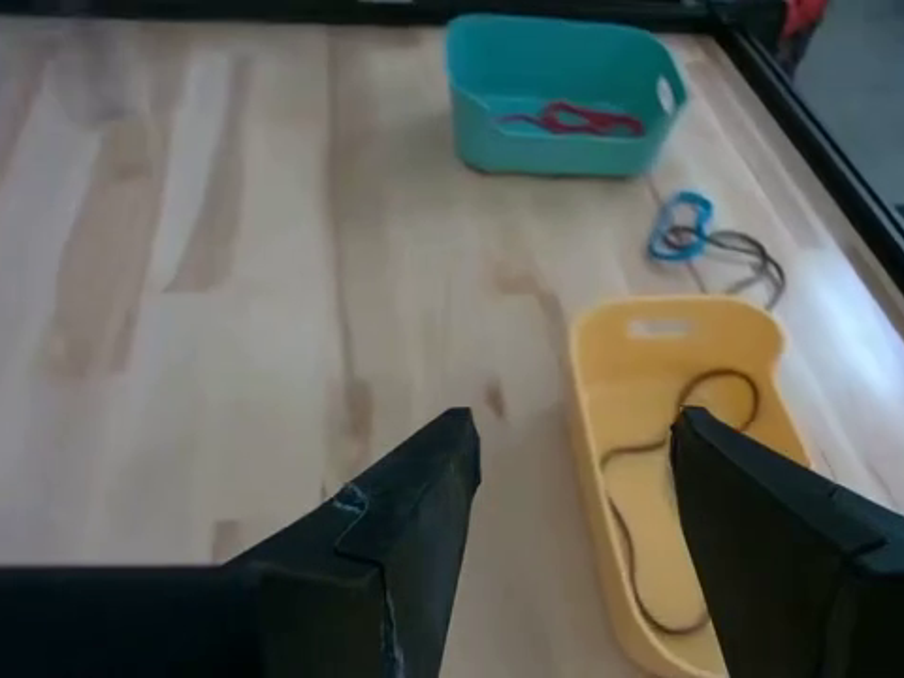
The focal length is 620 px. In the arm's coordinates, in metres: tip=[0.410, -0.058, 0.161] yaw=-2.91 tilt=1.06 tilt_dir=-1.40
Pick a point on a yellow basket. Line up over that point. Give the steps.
Yellow basket: at (654, 513)
Going straight down, the gripper lands at: (502, 658)
Error right in the image ≈ 0.066 m
Error up in the image ≈ 0.061 m
Image right, in the arm's axes = (cos(yaw), sin(yaw)) = (cos(-2.91), sin(-2.91)) = (-0.973, -0.230)
Image up, in the arm's axes = (-sin(yaw), cos(yaw)) = (0.230, -0.973)
Move = error right * image right + error up * image up = 0.066 * (-0.973, -0.230) + 0.061 * (0.230, -0.973) = (-0.050, -0.075) m
Target = tip + move = (0.410, -0.058) + (-0.050, -0.075) = (0.360, -0.133) m
Length of the move = sqrt((-0.050)^2 + (-0.075)^2) = 0.090 m
Already lined up (within 0.02 m)? 0.090 >= 0.02, so no
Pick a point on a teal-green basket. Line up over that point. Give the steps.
Teal-green basket: at (564, 95)
Going straight down, the gripper lands at: (502, 658)
Error right in the image ≈ 0.032 m
Error up in the image ≈ 0.379 m
Image right, in the arm's axes = (cos(yaw), sin(yaw)) = (cos(-2.91), sin(-2.91)) = (-0.973, -0.230)
Image up, in the arm's axes = (-sin(yaw), cos(yaw)) = (0.230, -0.973)
Move = error right * image right + error up * image up = 0.032 * (-0.973, -0.230) + 0.379 * (0.230, -0.973) = (0.056, -0.376) m
Target = tip + move = (0.410, -0.058) + (0.056, -0.376) = (0.466, -0.434) m
Length of the move = sqrt(0.056^2 + (-0.376)^2) = 0.380 m
Already lined up (within 0.02 m)? 0.380 >= 0.02, so no
